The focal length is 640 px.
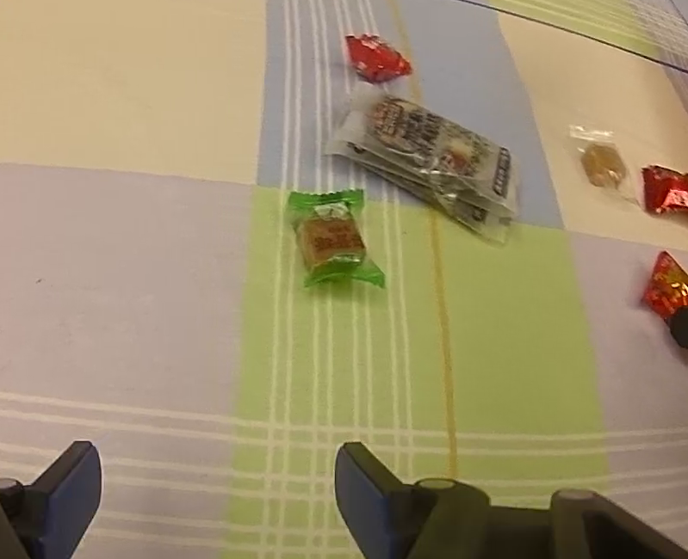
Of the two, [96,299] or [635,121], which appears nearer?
[96,299]

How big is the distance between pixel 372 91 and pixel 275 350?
0.413 ft

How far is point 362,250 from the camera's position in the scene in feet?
0.78

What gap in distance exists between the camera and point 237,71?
0.953 ft

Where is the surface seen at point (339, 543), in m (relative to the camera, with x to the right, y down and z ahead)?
(0.001, 0.085, 0.195)

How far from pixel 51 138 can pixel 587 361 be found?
0.800 ft

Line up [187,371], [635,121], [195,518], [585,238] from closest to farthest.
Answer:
[195,518]
[187,371]
[585,238]
[635,121]

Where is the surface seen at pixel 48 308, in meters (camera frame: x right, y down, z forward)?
(-0.102, 0.010, 0.208)

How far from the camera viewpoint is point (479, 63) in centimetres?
34.6

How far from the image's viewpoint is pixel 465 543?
0.276 feet

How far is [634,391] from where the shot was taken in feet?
0.85

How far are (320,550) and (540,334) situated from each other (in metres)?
0.13

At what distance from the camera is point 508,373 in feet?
0.81

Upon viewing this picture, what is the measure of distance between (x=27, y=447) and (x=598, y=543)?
16.9 centimetres

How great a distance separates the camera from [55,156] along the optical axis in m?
0.24

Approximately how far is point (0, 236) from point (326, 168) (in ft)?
0.45

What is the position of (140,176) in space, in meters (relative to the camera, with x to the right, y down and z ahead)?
(-0.080, -0.042, 0.246)

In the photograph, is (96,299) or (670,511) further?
(670,511)

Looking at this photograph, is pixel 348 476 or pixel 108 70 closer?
pixel 348 476

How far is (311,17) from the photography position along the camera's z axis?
1.073 feet

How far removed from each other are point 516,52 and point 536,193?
0.364 ft

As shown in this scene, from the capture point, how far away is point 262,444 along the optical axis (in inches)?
8.08

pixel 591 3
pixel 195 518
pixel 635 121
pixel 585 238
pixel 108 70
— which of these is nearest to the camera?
pixel 195 518
